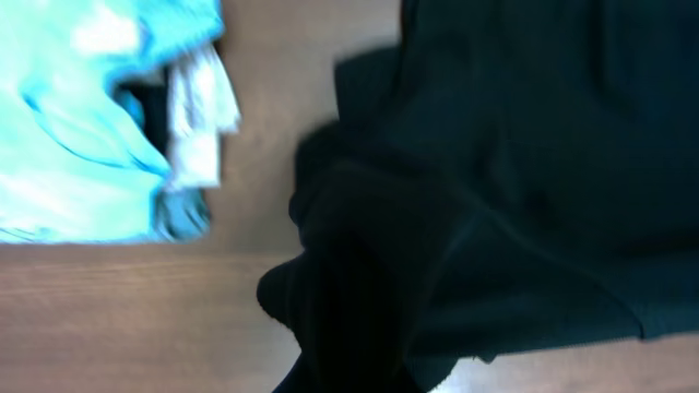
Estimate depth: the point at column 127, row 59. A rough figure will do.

9 inches.

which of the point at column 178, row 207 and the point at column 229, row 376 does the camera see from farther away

The point at column 229, row 376.

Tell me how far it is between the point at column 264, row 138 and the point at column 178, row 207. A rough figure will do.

4 inches.

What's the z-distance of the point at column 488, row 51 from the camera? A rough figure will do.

13 inches.

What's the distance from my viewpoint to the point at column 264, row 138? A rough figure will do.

14 inches.

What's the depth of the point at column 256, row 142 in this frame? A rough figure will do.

14 inches.

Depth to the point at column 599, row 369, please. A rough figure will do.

15 inches.

